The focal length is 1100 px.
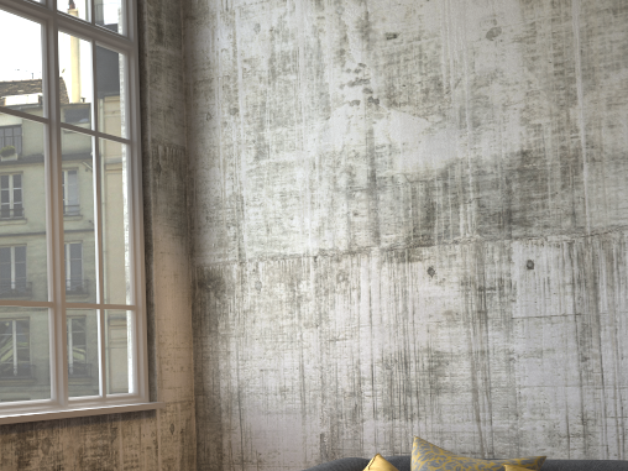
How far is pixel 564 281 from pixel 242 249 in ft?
6.92

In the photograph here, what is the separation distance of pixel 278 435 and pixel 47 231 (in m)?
1.93

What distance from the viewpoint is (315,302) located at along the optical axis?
6815mm

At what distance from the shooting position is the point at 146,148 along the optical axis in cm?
702

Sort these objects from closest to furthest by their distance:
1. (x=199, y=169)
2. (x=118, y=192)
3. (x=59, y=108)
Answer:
(x=59, y=108), (x=118, y=192), (x=199, y=169)

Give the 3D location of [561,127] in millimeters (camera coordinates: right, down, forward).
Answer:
(1388, -598, 6185)

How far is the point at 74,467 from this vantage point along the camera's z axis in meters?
6.08

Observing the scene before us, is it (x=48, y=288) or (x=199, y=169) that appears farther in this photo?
(x=199, y=169)

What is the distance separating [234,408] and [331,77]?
2193mm

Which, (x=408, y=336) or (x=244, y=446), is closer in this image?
(x=408, y=336)

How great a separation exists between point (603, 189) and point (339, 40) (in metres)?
1.92

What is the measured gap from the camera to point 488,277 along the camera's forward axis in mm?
6306

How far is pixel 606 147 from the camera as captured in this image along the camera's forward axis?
6057 millimetres

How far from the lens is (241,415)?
7.00m

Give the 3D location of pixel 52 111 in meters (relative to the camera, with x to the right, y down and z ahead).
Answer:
(-1.48, -0.70, 6.29)

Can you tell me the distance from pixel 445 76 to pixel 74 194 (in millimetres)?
2281

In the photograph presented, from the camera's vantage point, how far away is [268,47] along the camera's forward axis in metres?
7.12

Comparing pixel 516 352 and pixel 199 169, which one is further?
pixel 199 169

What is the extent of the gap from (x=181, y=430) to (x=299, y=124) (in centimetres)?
211

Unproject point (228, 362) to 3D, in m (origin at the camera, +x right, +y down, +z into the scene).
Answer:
(-0.56, 0.83, 7.08)

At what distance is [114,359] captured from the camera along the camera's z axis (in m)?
6.60

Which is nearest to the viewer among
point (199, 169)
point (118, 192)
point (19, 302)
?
point (19, 302)

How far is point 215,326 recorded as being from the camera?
7.15 metres
